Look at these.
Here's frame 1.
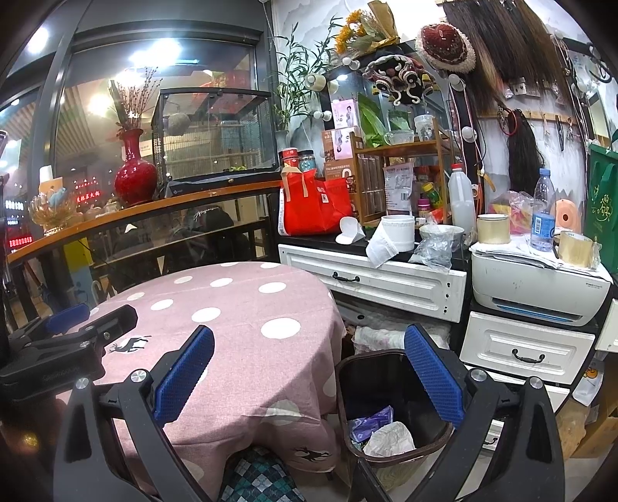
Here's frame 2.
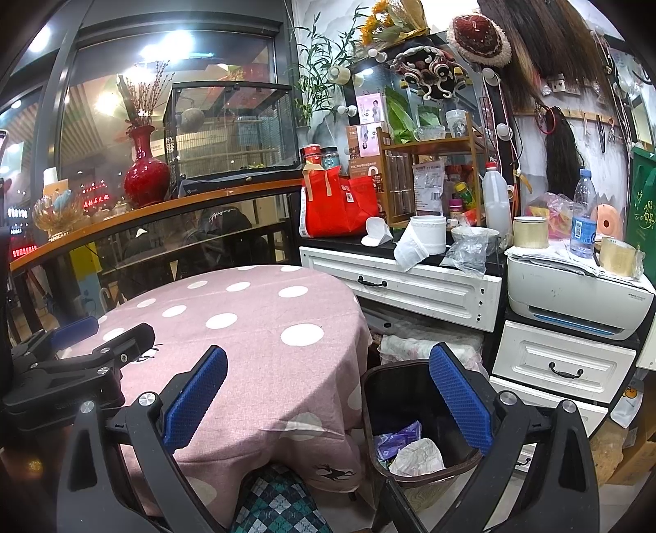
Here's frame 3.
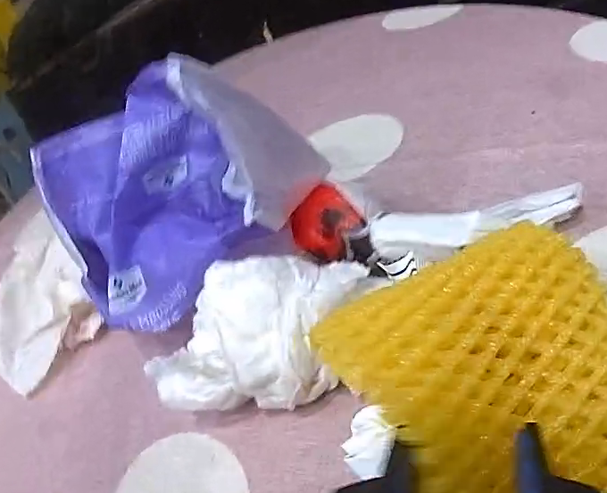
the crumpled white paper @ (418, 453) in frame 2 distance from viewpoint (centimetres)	46.8
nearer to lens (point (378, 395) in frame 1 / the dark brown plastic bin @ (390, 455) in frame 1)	dark brown plastic bin @ (390, 455) in frame 1
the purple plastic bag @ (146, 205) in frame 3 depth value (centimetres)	22.7
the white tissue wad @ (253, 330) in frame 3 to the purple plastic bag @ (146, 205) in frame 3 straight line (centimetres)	8.3
